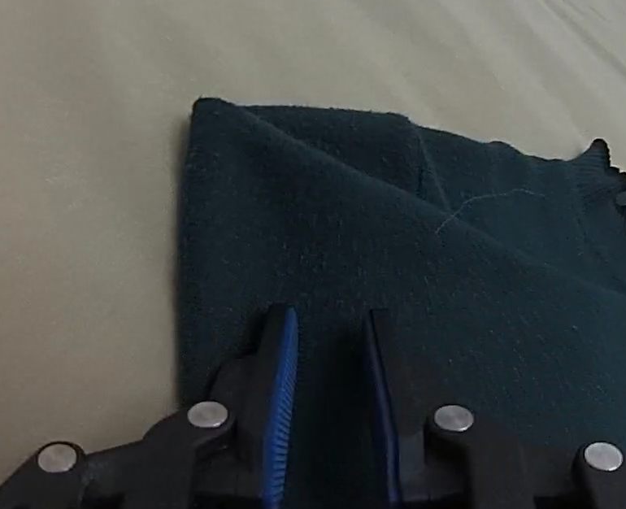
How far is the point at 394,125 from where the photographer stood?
165 millimetres

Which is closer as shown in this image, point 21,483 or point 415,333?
point 21,483

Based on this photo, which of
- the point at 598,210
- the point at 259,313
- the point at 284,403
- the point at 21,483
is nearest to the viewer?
the point at 21,483

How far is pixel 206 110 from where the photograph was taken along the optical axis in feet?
0.452

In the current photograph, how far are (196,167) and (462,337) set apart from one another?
0.287 ft

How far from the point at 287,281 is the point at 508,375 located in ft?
0.238

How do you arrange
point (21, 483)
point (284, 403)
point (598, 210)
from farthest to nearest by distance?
point (598, 210) > point (284, 403) > point (21, 483)

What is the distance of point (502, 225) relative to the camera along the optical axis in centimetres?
17.7

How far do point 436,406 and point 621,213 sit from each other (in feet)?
0.676

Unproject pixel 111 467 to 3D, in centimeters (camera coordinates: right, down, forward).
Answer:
(-3.0, 3.3, 6.7)

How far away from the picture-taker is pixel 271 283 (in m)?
0.121

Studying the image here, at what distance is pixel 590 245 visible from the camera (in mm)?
202

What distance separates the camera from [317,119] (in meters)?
0.154

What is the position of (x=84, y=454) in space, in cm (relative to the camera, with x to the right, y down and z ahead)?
(-3.5, 3.2, 6.7)

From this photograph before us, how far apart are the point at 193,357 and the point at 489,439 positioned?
6.5cm

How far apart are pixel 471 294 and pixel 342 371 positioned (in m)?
0.051

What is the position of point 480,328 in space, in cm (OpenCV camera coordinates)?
(4.9, 2.3, 14.1)

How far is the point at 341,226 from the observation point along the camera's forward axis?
0.135 m

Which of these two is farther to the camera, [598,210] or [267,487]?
[598,210]

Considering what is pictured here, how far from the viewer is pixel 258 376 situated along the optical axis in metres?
0.090

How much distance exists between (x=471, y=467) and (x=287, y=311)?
57mm

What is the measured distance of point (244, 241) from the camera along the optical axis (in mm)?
124

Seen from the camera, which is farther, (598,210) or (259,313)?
(598,210)
